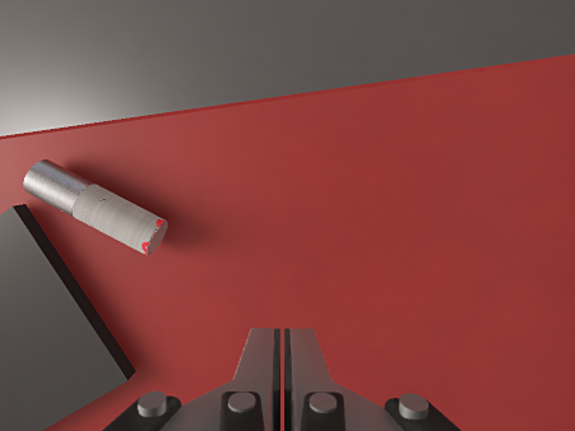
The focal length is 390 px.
### Which is nearer in depth, the battery at pixel x=96, y=205 or the point at x=213, y=91? Answer in a sentence.
Comparing how far the battery at pixel x=96, y=205 and the point at x=213, y=91 are from the camera, the nearer is the battery at pixel x=96, y=205.

### How far is the tile at pixel x=22, y=336 located from the battery at pixel x=96, y=205? Roughly is fine. Answer in a sentence.
The real-world distance between the tile at pixel x=22, y=336 and the battery at pixel x=96, y=205 is approximately 0.08m.

### is the camera less than 0.1m away from the tile at pixel x=22, y=336
(Y/N)
N

### How far is the point at x=222, y=209 from where the picture was taken? Roughly is fine. Answer in a sentence.
The distance between the lens and the point at x=222, y=209 is 0.19m.

### How far into the scene is the point at x=10, y=144, counting from the camera? Roughly is fine. Answer in a sentence.
From the lens, the point at x=10, y=144 is about 0.19m away.

